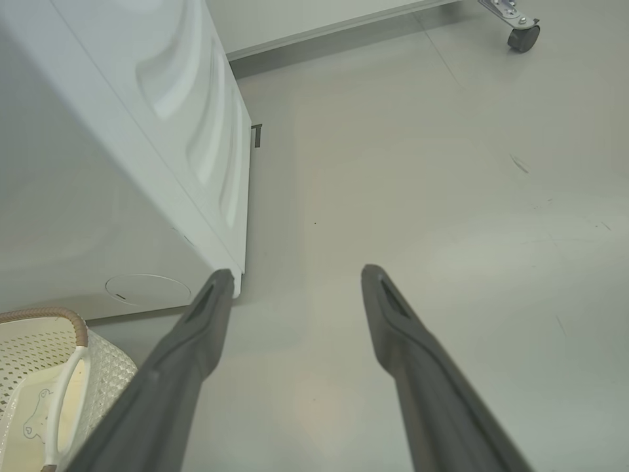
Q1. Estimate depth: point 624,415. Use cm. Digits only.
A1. 32.7

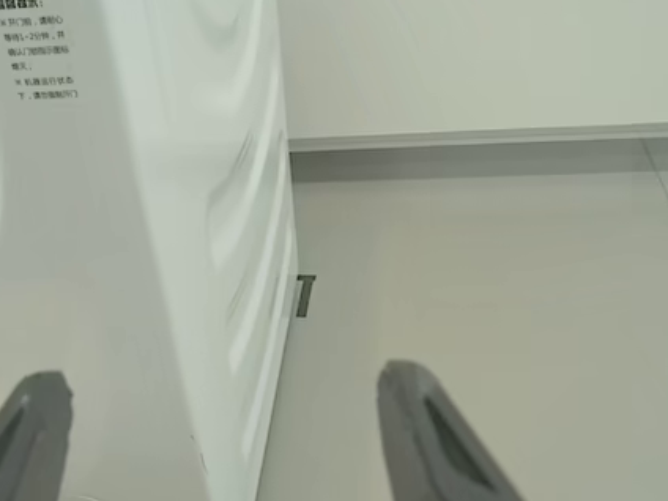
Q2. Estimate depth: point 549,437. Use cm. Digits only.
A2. 71.8

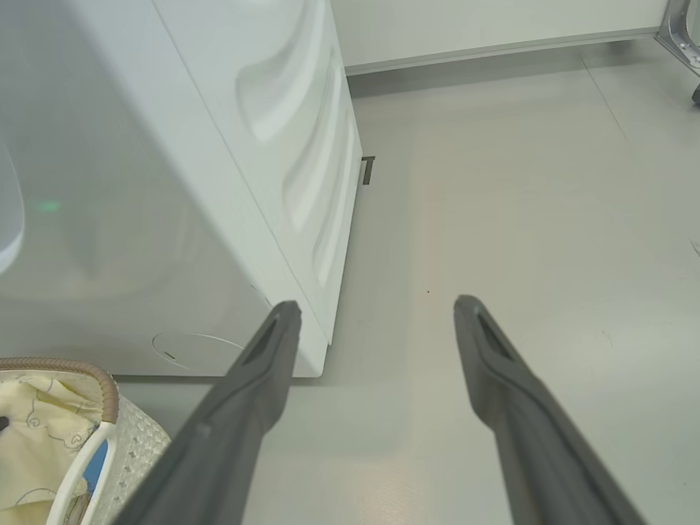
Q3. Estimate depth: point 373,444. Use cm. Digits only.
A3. 39.6

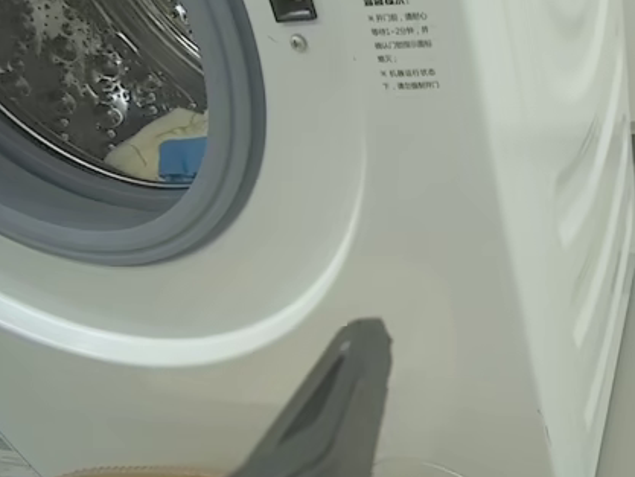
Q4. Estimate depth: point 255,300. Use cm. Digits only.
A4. 53.5

